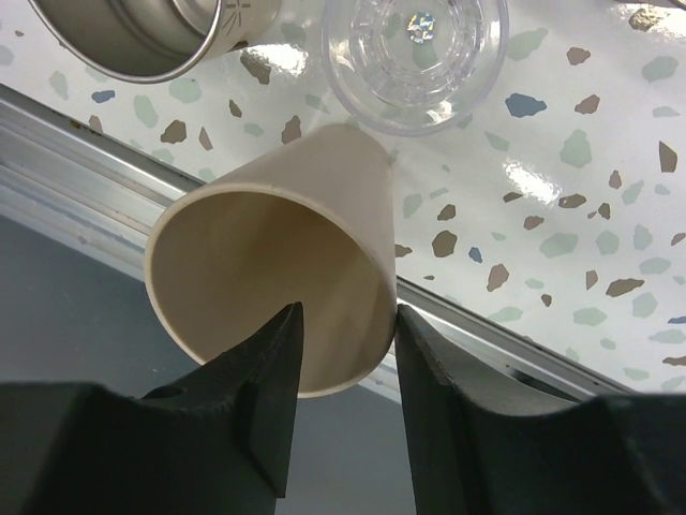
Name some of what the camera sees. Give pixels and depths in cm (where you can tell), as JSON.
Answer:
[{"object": "clear cup", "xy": [412, 43]}, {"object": "beige cup", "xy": [268, 279], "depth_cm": 19.5}]

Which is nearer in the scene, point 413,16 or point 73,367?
point 413,16

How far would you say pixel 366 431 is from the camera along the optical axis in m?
0.358

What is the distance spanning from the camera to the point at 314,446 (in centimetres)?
38.0

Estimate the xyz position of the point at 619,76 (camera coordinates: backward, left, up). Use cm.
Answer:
(-19.8, -12.7, 8.9)

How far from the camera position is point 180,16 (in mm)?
213

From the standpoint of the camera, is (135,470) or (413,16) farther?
(413,16)

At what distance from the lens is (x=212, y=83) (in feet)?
0.764

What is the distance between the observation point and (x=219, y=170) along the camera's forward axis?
0.853ft

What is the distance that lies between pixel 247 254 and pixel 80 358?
0.927 feet

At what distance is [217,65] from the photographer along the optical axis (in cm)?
22.8

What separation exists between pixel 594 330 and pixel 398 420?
6.42 inches

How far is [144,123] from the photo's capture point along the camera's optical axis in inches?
9.94

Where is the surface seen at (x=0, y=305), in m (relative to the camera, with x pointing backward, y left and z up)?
(-0.356, 0.300, -0.035)

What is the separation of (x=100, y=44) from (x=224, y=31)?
5.3 cm

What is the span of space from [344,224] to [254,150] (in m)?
0.153

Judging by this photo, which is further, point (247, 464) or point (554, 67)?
point (554, 67)

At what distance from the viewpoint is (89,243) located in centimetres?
30.4
